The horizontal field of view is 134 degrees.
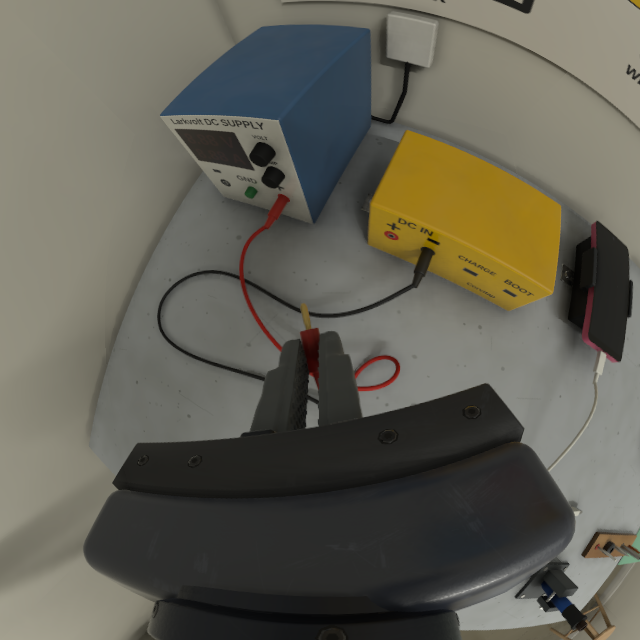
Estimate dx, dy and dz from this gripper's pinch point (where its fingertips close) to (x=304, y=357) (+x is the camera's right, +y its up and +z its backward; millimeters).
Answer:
(-5, -3, 8)

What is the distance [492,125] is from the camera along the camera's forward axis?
0.228 metres

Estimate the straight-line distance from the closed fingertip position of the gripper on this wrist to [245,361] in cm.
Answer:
14.0

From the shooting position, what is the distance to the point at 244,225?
0.297m

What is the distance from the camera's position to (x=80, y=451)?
0.287 metres

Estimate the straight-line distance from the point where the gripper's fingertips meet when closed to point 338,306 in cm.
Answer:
11.9

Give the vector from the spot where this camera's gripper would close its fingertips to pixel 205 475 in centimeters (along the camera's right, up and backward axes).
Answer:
(-2.5, -2.1, 9.9)

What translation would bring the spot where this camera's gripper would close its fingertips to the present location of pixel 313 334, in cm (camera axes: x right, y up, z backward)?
(0.0, 1.0, 0.5)

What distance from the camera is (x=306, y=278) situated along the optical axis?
27.6 cm

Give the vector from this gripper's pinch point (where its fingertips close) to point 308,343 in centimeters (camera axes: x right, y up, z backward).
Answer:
(-0.3, 0.5, 0.6)

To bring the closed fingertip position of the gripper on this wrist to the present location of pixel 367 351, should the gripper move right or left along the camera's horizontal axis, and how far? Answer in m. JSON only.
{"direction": "right", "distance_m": 0.049}

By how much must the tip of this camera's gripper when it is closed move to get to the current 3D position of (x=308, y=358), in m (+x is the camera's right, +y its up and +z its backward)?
(-0.003, -0.004, 0.005)

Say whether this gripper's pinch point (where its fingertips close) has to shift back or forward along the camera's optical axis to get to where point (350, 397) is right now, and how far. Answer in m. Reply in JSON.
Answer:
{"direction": "back", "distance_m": 0.062}

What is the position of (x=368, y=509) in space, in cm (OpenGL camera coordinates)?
(0.9, -3.4, -4.0)

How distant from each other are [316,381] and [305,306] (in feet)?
0.140

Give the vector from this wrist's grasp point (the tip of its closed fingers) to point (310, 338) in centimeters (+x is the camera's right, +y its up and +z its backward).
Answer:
(-0.2, 0.7, 0.6)

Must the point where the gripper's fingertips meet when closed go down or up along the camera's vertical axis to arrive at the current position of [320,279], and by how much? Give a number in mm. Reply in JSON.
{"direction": "up", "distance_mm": 58}

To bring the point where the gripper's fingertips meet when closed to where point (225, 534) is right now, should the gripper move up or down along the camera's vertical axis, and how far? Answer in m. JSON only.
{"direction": "down", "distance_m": 0.024}
